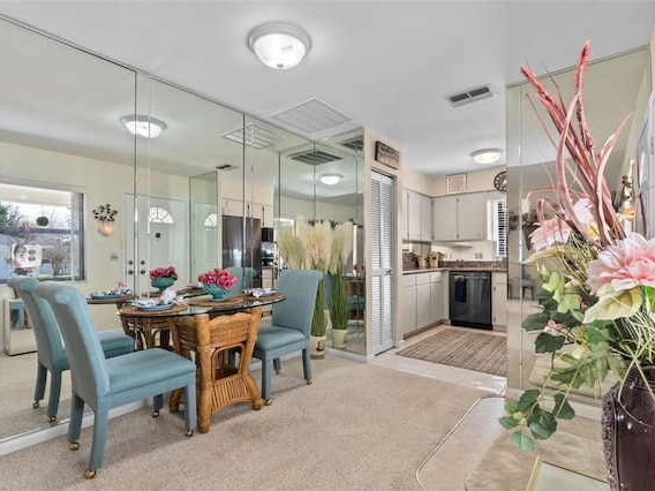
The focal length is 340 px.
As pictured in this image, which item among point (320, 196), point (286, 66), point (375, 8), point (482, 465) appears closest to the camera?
point (482, 465)

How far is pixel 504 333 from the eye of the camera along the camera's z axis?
510 cm

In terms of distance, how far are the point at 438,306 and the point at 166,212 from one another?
176 inches

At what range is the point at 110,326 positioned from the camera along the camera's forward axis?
96.1 inches

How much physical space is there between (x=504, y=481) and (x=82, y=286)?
2620 mm

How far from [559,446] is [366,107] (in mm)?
2974

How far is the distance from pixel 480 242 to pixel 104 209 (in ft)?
18.6

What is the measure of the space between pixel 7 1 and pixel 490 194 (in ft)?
19.5

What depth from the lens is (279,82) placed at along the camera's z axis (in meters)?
2.76

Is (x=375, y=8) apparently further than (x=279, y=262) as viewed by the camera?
No

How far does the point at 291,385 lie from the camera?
3.07m

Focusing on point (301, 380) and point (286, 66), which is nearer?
point (286, 66)

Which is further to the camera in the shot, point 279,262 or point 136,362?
point 279,262

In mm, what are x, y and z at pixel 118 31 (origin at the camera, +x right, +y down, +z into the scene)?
(-1340, -1367, 2114)

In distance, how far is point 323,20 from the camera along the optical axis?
204 centimetres

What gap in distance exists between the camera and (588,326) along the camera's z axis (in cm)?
67

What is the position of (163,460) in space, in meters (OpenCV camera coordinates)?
(-0.95, 1.24, 1.91)

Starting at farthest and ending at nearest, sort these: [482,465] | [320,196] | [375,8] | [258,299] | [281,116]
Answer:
[320,196], [281,116], [258,299], [375,8], [482,465]

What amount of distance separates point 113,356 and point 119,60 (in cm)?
216

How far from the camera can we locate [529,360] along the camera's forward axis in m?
2.87

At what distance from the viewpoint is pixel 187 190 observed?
292 centimetres

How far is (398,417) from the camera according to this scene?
2.46 m

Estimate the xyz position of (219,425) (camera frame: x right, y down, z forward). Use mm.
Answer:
(-752, 1254, 2322)
